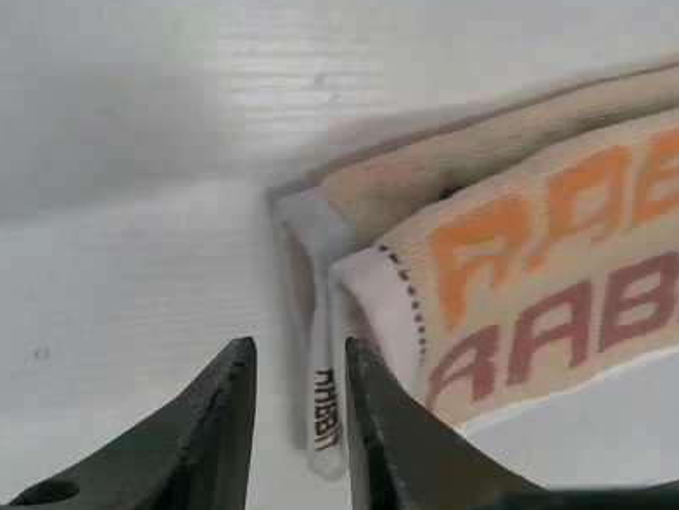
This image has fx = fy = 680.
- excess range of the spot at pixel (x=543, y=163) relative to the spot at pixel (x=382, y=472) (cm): 11.1
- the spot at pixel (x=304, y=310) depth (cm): 21.2
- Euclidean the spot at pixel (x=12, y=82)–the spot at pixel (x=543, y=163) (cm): 14.0
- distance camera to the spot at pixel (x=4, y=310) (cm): 18.7
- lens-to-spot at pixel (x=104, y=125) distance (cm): 17.0
